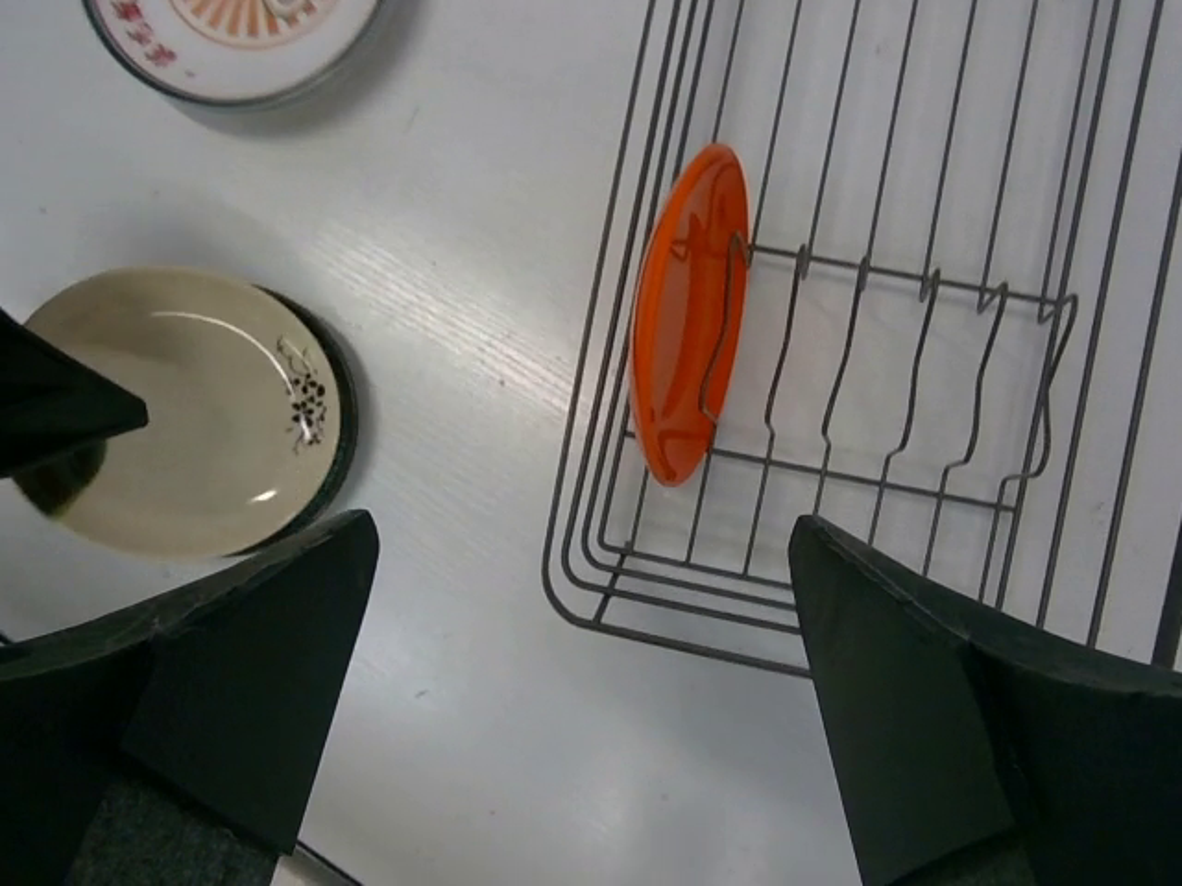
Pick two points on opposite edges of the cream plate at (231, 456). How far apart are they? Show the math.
Physical span: about 15.4 cm
Opposite edges: (171, 269), (213, 554)
Span in the image = sqrt((213 - 171)^2 + (554 - 269)^2) = 288 px
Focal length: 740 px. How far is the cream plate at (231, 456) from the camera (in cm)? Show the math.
Depth = focal length * physical span / span in the image = 740 * 15.4 / 288 = 39.6 cm
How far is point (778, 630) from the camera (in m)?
0.39
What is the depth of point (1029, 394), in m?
0.38
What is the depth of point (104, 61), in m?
0.42
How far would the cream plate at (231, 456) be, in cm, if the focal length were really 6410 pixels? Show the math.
Depth = focal length * physical span / span in the image = 6410 * 15.4 / 288 = 342.8 cm
